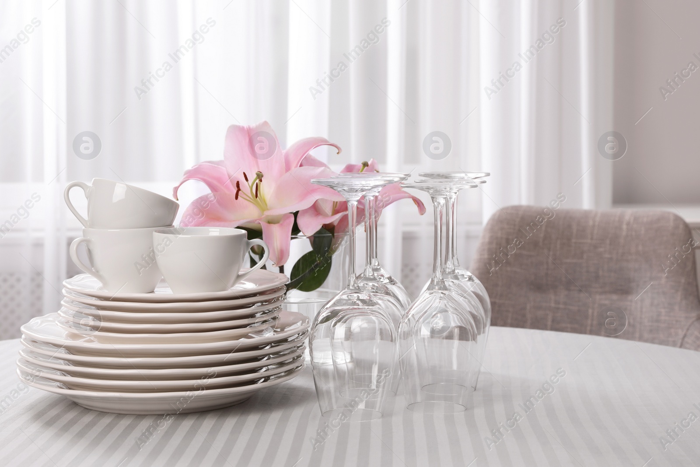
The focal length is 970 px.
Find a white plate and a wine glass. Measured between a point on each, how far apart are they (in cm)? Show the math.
White plate: at (106, 349), depth ≈ 85.8 cm
Wine glass: at (353, 335), depth ≈ 83.4 cm
Offset in the image plane ≈ 22.0 cm
Depth offset = 85.8 − 83.4 = 2.4 cm
Distance = √(offset in the image plane² + depth offset²) = √(22.0² + 2.4²) = 22.1 cm
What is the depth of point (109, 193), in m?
0.92
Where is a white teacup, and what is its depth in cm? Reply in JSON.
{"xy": [204, 258], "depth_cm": 88.3}
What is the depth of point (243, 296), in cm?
89.4
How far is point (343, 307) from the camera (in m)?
0.84
